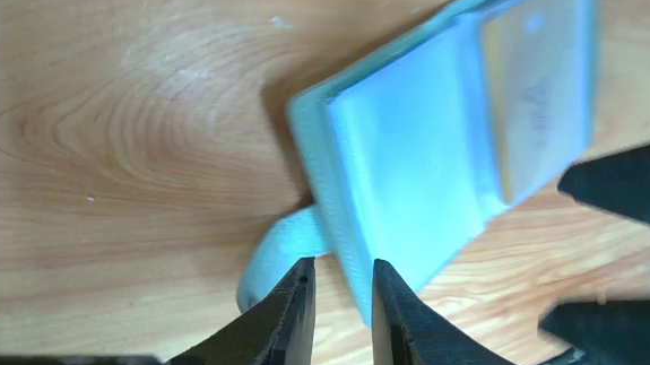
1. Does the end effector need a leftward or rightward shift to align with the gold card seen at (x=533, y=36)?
right
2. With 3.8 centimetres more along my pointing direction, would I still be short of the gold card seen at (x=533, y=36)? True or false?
true
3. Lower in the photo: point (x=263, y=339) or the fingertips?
point (x=263, y=339)
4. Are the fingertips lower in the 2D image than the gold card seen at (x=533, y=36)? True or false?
true
